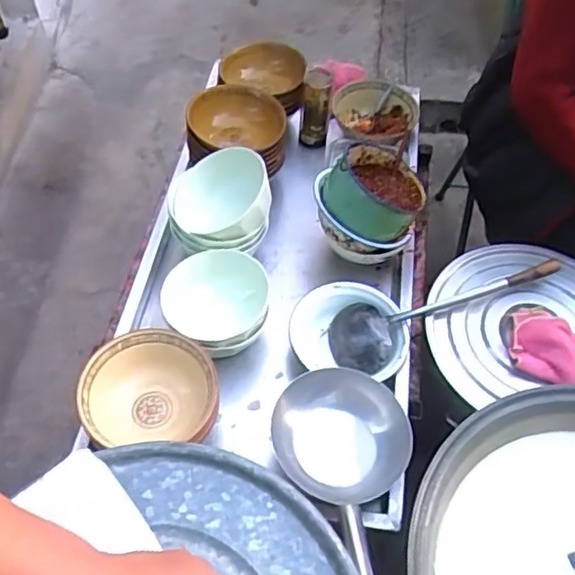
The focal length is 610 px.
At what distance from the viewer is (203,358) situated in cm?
88.8

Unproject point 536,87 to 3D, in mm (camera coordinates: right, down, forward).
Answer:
(409, -329, 991)

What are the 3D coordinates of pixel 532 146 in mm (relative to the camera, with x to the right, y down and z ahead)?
(424, -244, 1048)

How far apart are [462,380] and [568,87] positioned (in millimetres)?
502

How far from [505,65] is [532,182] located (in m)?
0.212

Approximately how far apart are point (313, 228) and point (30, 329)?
73.2cm

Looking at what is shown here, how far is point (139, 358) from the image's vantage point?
3.009ft

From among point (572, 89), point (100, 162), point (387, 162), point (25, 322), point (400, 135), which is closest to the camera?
point (572, 89)

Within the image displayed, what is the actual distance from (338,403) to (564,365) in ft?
1.203

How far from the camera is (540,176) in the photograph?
1061 millimetres

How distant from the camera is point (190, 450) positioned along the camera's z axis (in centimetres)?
66.7

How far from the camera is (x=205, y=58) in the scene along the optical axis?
2.023 meters

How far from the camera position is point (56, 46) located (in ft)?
6.085

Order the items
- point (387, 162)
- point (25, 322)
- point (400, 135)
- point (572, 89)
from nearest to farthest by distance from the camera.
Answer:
1. point (572, 89)
2. point (387, 162)
3. point (400, 135)
4. point (25, 322)

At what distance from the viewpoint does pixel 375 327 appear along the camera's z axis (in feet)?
3.311

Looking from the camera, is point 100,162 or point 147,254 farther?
point 100,162

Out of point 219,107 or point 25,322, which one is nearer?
point 219,107

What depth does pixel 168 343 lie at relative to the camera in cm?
91.0

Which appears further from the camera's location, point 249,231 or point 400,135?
point 400,135

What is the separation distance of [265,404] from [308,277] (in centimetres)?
25.3

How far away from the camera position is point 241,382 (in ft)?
3.362

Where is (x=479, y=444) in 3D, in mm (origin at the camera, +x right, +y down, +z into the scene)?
(267, 218, 845)

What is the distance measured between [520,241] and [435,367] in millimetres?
287
